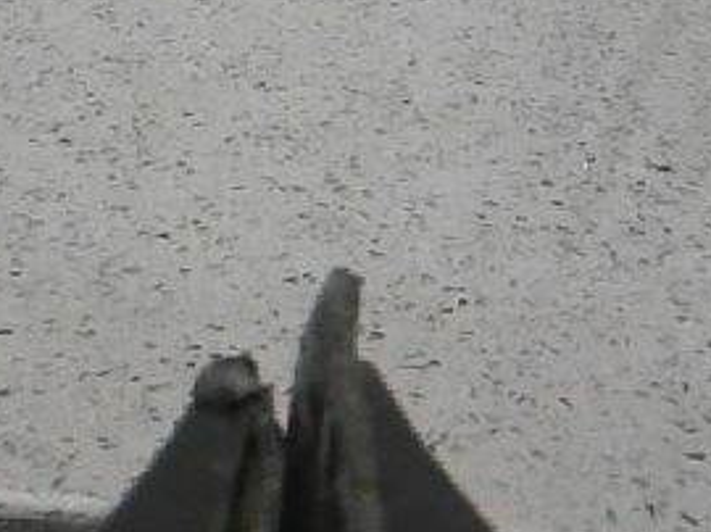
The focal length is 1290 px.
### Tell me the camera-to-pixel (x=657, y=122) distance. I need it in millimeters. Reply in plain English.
It's about 303 millimetres away.

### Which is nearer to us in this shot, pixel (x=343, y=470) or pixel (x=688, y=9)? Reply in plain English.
Pixel (x=343, y=470), it seems.

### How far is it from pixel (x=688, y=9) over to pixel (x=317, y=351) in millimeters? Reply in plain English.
They're about 272 millimetres apart.

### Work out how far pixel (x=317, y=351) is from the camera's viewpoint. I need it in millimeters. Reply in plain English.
That's 121 millimetres.

